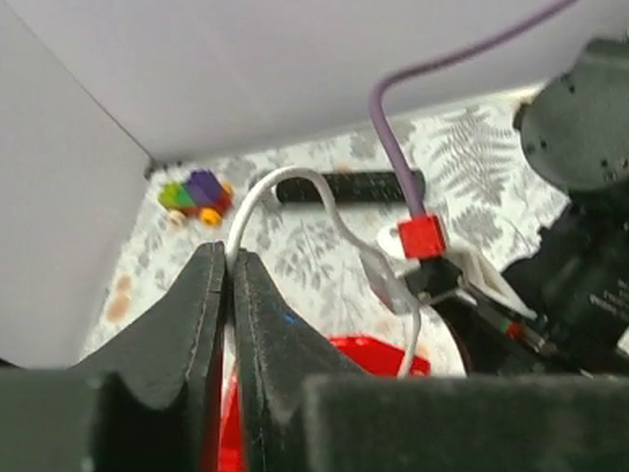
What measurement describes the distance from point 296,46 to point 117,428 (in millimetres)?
828

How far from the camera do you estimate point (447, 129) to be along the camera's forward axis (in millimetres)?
802

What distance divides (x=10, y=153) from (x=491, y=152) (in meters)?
0.608

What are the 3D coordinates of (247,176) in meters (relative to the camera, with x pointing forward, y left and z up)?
(0.924, 0.098, 0.087)

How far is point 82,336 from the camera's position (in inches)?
34.92

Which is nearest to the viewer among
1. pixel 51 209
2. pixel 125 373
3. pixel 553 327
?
pixel 125 373

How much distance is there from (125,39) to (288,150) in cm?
27.6

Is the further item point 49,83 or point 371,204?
point 49,83

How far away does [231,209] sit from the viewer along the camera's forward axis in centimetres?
88.8

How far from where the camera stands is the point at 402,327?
676 millimetres

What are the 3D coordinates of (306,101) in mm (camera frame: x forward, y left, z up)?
(902, 12, 191)

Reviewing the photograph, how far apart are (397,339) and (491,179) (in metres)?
0.211

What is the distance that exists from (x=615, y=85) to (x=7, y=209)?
29.08 inches

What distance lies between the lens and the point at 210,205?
2.862ft

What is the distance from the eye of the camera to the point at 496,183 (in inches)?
28.65

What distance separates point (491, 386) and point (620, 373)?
1.104ft

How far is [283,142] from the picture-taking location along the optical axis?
36.62 inches

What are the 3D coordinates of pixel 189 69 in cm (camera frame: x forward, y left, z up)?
(87.8, 17.7, 23.6)

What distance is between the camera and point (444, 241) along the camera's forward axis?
0.305 metres

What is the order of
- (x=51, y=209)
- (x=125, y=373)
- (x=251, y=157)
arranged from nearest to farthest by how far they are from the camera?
1. (x=125, y=373)
2. (x=51, y=209)
3. (x=251, y=157)

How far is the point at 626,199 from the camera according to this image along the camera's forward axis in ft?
0.929

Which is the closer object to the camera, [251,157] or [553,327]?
[553,327]

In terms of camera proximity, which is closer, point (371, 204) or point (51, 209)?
point (371, 204)
